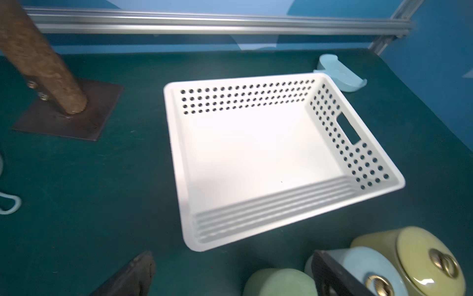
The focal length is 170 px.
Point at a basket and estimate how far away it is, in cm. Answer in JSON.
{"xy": [279, 156], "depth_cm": 33.4}
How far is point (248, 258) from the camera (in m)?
0.25
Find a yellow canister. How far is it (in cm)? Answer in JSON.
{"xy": [424, 261], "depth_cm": 19.3}
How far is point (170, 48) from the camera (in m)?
0.44
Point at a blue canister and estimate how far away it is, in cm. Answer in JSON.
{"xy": [363, 262], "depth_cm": 18.3}
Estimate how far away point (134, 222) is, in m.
0.25
